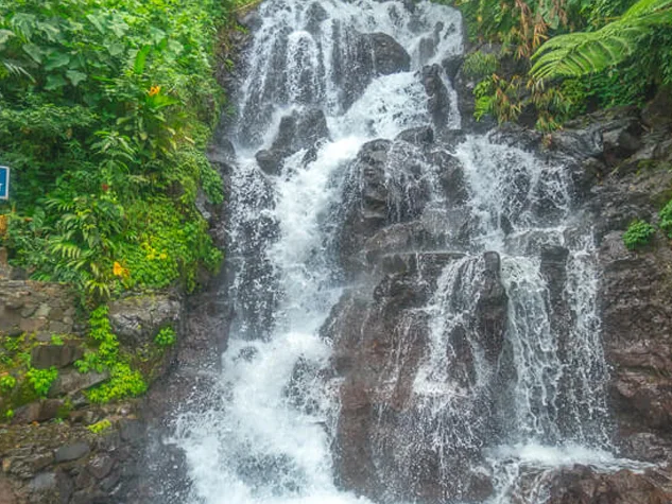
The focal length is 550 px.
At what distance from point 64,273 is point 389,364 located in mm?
4884

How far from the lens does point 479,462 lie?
764 cm

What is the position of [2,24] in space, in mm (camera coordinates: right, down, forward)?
(-4506, -3076, 7485)

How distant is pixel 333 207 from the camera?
1160 centimetres

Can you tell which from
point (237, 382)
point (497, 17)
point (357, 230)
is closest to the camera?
point (237, 382)

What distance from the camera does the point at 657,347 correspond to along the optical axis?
26.0ft

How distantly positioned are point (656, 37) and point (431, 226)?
502cm

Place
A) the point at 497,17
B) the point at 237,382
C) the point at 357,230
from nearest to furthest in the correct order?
the point at 237,382, the point at 357,230, the point at 497,17

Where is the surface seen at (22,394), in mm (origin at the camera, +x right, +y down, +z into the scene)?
(-3832, 1741, 6775)

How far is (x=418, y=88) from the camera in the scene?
1516 cm

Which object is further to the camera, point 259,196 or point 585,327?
point 259,196

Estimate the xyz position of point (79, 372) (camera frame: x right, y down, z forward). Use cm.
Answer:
(-336, 158, 724)

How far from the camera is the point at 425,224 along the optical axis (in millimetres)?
10522

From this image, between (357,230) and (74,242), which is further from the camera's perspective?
(357,230)

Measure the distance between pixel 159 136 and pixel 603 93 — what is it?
30.3 ft

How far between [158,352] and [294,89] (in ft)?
31.7

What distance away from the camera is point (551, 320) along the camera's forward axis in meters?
8.87

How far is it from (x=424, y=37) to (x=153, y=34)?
1108 centimetres

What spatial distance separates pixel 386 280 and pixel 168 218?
3782 millimetres

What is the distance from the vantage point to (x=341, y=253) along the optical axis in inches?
436

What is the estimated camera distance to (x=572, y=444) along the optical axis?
26.6 ft

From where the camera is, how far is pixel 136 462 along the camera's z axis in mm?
7535

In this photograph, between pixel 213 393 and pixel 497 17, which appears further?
pixel 497 17
